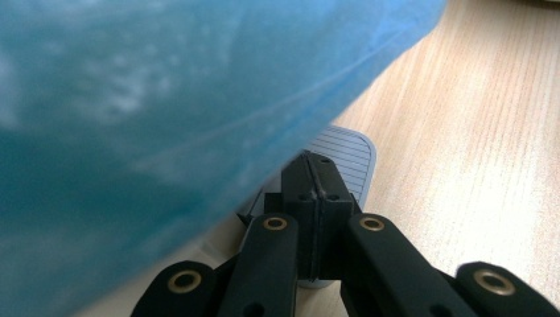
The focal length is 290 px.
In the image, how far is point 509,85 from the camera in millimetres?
138

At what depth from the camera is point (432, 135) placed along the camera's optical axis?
0.430 feet

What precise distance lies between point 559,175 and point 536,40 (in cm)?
8.1

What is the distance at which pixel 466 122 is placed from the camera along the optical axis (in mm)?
131

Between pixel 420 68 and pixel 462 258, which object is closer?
pixel 462 258

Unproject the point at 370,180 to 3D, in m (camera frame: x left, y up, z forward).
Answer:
(-0.039, -0.009, 0.124)

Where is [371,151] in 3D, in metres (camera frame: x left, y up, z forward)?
(-0.042, 0.003, 0.132)

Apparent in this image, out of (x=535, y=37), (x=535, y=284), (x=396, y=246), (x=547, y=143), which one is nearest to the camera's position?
(x=396, y=246)

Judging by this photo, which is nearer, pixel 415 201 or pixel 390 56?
pixel 415 201

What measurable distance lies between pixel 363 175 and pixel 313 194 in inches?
2.15

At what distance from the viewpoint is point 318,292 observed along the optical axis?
104mm

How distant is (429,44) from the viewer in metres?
0.161

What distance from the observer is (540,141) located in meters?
0.120

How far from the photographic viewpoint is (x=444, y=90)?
143 mm

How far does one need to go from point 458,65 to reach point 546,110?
0.043 meters

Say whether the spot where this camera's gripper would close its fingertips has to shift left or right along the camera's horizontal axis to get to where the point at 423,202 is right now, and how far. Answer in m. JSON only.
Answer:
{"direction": "right", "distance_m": 0.049}

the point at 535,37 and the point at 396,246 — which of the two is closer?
the point at 396,246

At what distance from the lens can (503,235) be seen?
105 millimetres

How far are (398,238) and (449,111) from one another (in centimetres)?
10.0

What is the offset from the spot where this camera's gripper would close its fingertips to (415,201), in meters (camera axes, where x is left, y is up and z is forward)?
(-0.046, -0.010, 0.003)

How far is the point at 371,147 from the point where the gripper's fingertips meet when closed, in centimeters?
4.0

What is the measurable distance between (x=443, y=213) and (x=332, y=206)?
2.55 inches

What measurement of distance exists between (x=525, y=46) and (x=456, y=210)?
10.4 cm

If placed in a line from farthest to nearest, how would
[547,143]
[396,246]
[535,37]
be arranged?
[535,37] → [547,143] → [396,246]

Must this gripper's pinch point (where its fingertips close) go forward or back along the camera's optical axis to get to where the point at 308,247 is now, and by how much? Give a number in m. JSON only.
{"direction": "back", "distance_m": 0.037}

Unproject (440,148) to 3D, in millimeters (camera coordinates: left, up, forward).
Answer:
(-71, 5, 127)

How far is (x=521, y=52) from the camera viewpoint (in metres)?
0.146
